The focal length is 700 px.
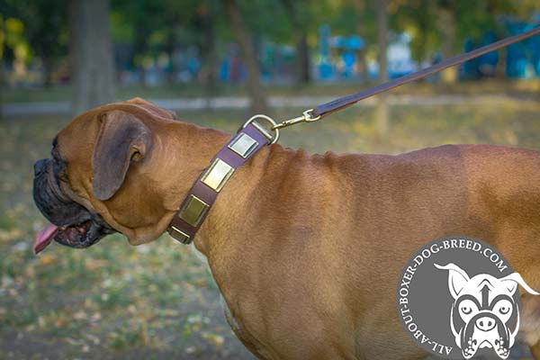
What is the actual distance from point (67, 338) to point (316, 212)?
121 inches

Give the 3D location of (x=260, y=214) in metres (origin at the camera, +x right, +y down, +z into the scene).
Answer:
(-0.04, 0.16, 3.14)

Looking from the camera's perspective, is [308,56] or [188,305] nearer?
[188,305]

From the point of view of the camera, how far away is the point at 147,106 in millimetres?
3592

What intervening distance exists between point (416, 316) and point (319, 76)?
192 ft

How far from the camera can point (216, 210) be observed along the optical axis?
3184 mm

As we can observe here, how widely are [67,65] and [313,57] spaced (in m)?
23.0

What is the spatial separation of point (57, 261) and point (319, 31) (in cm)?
4213

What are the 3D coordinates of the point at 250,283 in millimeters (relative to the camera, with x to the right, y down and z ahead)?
(-85, 452, 3051)

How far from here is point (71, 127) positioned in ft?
11.2

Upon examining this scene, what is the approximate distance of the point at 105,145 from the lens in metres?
3.11

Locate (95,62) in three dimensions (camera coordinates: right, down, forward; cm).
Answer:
(-385, -259, 1535)

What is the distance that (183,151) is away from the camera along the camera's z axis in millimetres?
3240

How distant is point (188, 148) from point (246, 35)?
54.8 feet

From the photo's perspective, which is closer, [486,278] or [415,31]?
[486,278]

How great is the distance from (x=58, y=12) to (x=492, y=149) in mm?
24401

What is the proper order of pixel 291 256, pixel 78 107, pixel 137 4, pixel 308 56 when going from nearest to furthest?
pixel 291 256
pixel 78 107
pixel 137 4
pixel 308 56

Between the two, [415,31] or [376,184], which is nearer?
[376,184]

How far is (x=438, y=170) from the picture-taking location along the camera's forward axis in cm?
320

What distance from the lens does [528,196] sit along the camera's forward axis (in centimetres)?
301

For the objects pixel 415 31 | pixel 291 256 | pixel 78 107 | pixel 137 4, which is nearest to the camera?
pixel 291 256

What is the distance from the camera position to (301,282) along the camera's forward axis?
3.00 m

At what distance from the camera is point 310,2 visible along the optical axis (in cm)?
3562
